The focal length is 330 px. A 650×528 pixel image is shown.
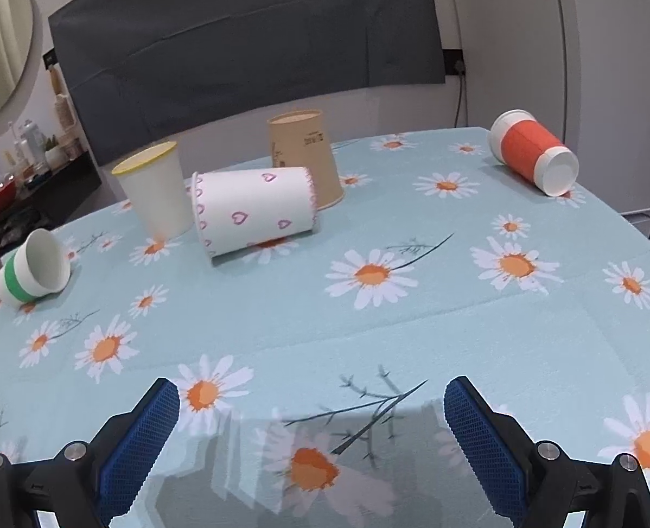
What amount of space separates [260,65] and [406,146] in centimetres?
61.7

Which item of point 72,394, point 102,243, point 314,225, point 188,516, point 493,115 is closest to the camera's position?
point 188,516

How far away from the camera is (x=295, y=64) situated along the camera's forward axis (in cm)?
81.4

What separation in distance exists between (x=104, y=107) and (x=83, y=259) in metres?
0.774

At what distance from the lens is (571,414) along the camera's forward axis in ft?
0.381

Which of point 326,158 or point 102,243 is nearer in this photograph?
point 326,158

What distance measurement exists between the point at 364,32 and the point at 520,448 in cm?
99.8

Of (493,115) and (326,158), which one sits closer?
(326,158)

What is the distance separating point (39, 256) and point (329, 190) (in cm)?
33.0

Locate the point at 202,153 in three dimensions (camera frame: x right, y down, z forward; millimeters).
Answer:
(-368, -344, 936)

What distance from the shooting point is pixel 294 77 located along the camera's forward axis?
2.752 ft

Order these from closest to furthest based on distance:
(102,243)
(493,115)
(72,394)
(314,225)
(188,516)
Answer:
1. (188,516)
2. (72,394)
3. (314,225)
4. (102,243)
5. (493,115)

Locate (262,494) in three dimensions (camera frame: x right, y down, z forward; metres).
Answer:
(-0.026, 0.098, 0.116)

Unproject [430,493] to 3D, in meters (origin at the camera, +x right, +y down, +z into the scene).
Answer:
(0.044, 0.091, 0.107)

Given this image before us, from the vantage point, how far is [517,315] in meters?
0.172

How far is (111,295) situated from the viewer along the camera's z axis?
25.7 cm

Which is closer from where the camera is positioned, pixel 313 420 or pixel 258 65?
pixel 313 420

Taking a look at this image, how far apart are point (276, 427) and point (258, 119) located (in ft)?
3.027

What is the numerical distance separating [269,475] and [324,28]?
98.1cm

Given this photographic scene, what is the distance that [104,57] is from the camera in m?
0.697

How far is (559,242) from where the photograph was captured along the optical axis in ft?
0.717

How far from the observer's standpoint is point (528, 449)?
0.211 feet

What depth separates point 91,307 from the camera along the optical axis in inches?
9.76
